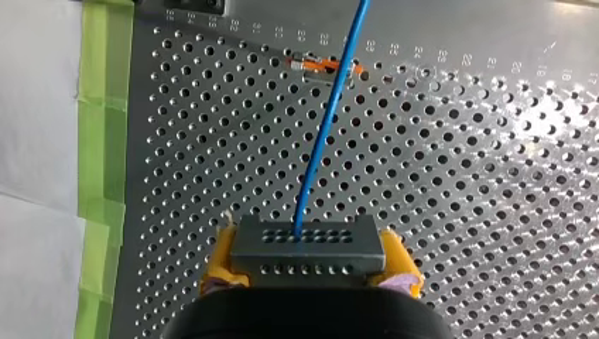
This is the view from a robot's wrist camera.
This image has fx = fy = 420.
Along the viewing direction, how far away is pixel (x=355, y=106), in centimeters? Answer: around 38 centimeters
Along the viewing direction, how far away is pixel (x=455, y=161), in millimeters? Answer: around 374 millimeters
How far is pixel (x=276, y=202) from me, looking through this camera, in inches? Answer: around 16 inches
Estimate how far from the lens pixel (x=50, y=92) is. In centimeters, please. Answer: around 41 centimeters
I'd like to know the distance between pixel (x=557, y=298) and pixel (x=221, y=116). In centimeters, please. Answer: around 35 centimeters
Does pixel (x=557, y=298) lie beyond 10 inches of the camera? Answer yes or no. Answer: yes
